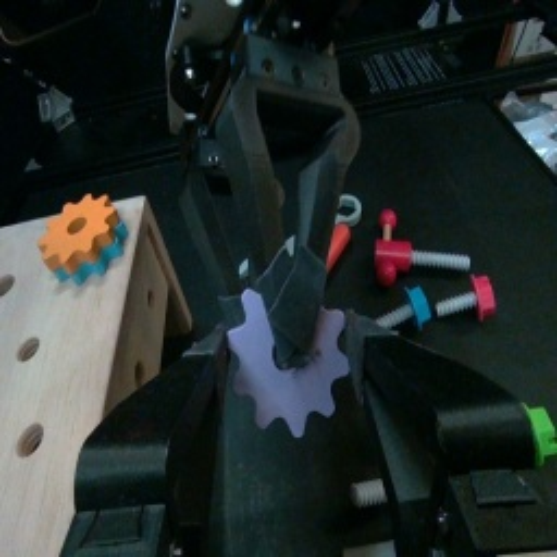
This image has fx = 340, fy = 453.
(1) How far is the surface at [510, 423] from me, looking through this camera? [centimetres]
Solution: 7.3 cm
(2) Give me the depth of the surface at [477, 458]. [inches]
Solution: 2.8 in
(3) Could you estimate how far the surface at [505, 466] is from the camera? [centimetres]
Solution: 7.2 cm
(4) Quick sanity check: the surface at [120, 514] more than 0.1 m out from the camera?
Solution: no
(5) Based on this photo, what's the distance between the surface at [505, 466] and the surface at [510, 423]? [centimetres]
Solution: 0.7 cm
